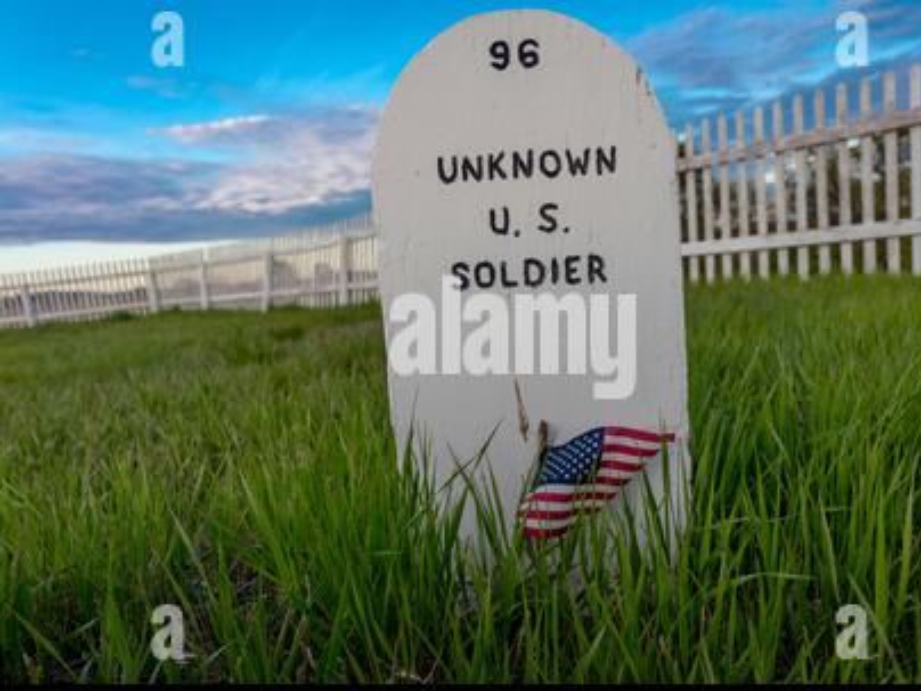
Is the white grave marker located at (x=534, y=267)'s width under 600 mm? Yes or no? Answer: yes
